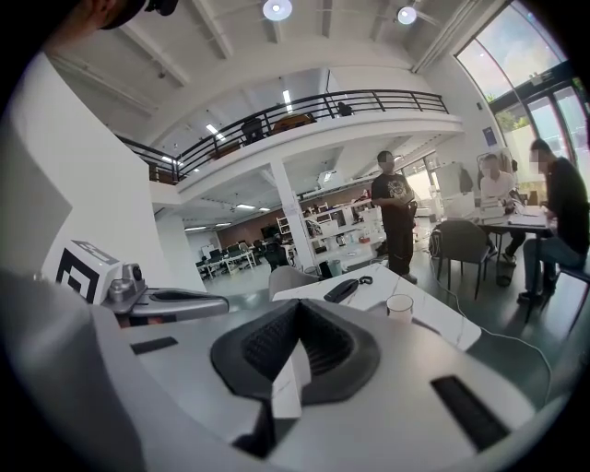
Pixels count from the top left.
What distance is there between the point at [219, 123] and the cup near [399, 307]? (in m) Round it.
approx. 6.8m

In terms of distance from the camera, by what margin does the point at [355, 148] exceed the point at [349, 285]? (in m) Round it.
approx. 2.5m

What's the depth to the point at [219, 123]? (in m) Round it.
approx. 4.2m

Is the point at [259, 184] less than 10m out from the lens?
yes

